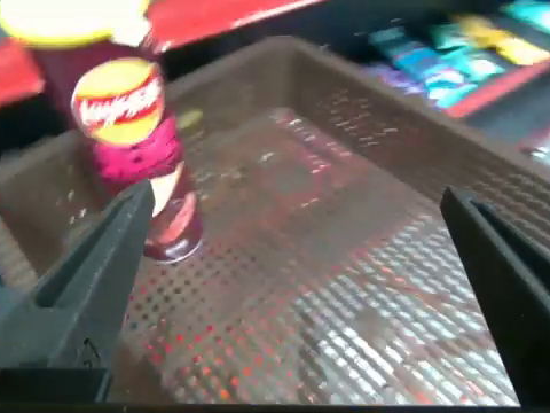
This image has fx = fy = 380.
[request] What's the 3D distance point (480, 373) to point (53, 30) (inches)?
[reply] 13.9 inches
[request] What's the 3D distance point (382, 216) to the can at (127, 126) (inches)?
[reply] 10.2 inches
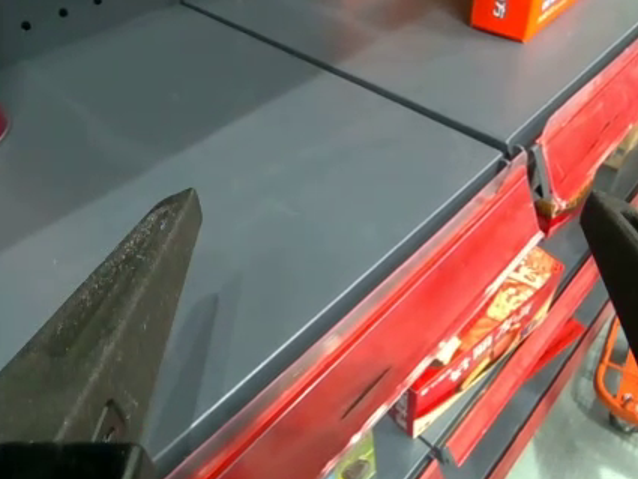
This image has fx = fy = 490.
[request] What's the 3D distance the grey shelf at (322, 153) to point (586, 72) (inches)?
[reply] 6.6 inches
[request] What's the 3D distance point (377, 3) to point (191, 32) (inches)?
[reply] 5.4 inches
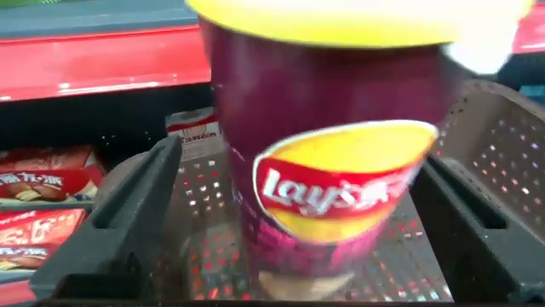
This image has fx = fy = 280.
[request] What's the 3D distance point (111, 244) to point (18, 159) (inches)?
[reply] 22.7 inches
[request] What's the 3D distance point (523, 176) to point (370, 290) (inches)?
[reply] 6.7 inches
